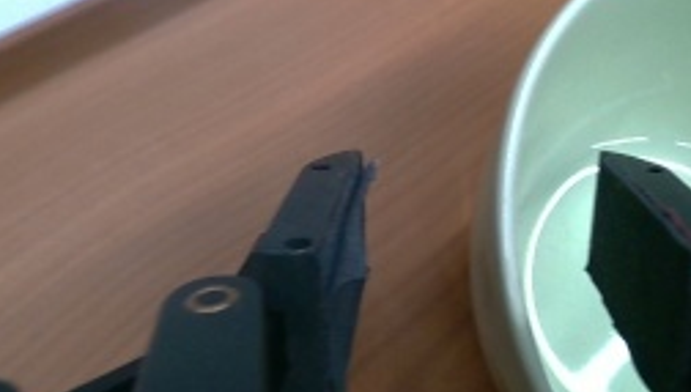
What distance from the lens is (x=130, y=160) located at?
14.1cm

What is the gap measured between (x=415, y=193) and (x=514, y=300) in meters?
0.079

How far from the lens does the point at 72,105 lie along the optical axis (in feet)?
0.467

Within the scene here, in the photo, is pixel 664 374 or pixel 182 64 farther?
pixel 182 64

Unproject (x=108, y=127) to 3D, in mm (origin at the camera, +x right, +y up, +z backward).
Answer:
(-53, 16, -142)

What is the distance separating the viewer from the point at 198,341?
6.4 cm

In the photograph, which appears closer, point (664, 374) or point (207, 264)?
point (664, 374)

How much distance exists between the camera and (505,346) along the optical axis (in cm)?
8.7

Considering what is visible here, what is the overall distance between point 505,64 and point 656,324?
0.101 metres

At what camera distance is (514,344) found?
0.247 feet

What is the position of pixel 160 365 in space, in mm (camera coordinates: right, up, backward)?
(-18, -16, -61)

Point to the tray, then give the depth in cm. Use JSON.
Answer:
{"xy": [113, 119], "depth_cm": 14.3}

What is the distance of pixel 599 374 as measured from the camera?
0.141 meters

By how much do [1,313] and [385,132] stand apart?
0.297ft

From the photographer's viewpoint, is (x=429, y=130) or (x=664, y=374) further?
(x=429, y=130)

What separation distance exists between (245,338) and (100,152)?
92 mm

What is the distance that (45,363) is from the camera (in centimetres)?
12.8

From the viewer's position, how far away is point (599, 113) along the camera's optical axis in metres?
0.136
